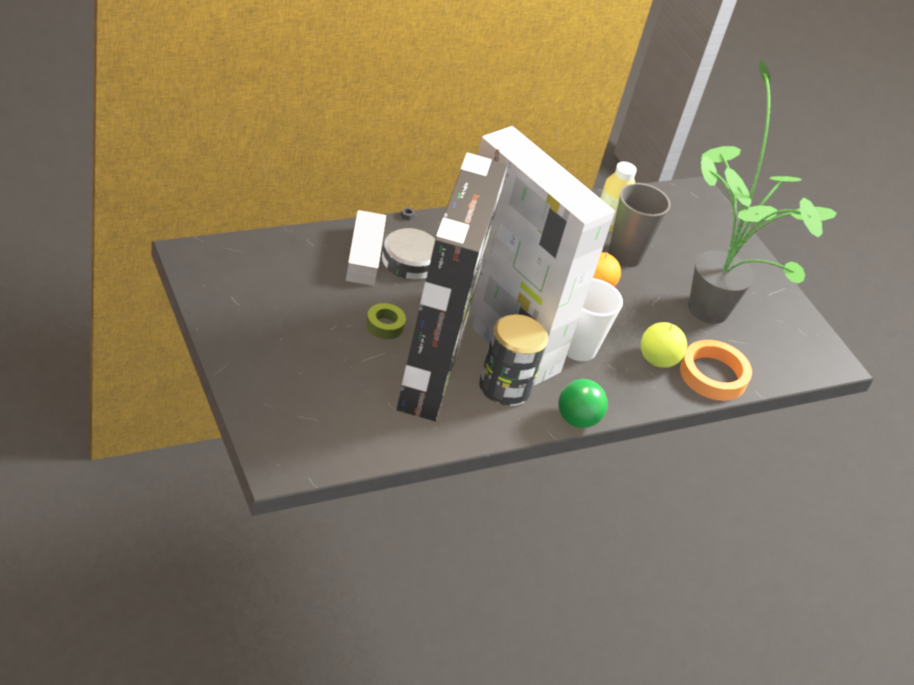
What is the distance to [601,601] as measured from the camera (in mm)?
2769

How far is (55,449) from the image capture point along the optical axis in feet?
9.150

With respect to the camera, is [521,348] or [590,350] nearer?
[521,348]

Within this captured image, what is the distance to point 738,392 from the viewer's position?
2009 millimetres

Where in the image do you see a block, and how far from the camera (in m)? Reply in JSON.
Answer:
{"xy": [365, 248], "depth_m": 2.049}

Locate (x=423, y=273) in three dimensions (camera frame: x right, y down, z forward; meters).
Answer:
(-0.049, -0.102, 2.066)

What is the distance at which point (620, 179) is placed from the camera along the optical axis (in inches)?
86.27

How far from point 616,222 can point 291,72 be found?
0.603 meters

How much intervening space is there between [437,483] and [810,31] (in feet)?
8.183

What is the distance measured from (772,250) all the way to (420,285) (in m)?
1.884

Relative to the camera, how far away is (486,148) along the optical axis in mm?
1855

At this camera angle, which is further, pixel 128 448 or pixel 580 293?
pixel 128 448

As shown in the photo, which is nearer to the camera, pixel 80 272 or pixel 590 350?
pixel 590 350

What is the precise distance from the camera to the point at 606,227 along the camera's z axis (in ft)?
5.915

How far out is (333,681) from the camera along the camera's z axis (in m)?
2.525

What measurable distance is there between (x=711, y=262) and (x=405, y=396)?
55.1cm

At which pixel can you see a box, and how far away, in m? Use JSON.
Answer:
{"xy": [450, 285], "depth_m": 1.713}

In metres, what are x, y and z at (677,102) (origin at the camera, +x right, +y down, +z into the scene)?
(0.565, -0.616, 3.586)

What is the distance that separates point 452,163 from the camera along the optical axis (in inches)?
102.45
